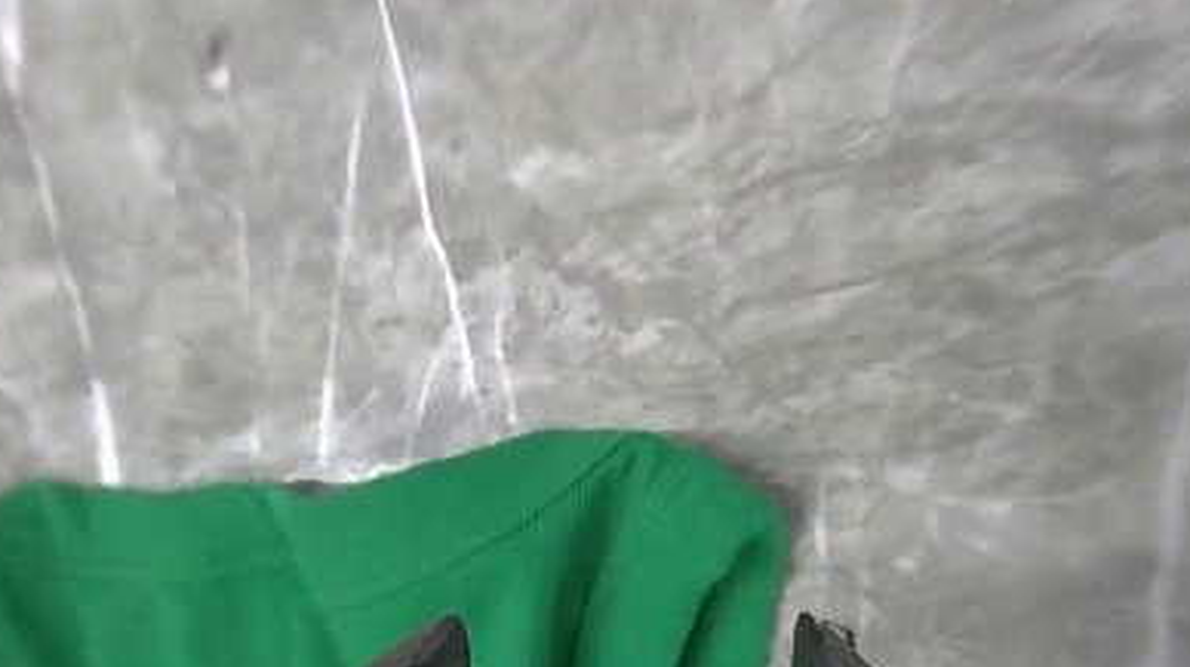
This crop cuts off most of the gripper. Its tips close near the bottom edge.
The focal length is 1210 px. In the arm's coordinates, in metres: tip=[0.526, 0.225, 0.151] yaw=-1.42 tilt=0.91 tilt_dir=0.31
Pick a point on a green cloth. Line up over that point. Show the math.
Green cloth: at (66, 643)
Going straight down, the gripper lands at: (760, 594)
Offset right in the picture ≈ -0.177 m
Offset up in the picture ≈ -0.015 m
Picture right, in the arm's axes = (cos(yaw), sin(yaw)) = (cos(-1.42), sin(-1.42)) = (0.150, -0.989)
Picture up, in the arm's axes = (-sin(yaw), cos(yaw)) = (0.989, 0.150)
Move = offset right · picture right + offset up · picture up = -0.177 · (0.150, -0.989) + (-0.015) · (0.989, 0.150) = (-0.041, 0.173) m
Goal = tip + move = (0.526, 0.225) + (-0.041, 0.173) = (0.485, 0.398) m
Length of the move = √((-0.041)² + 0.173²) = 0.178 m
Lined up before the move (within 0.02 m)? 0.178 ≥ 0.02, so no
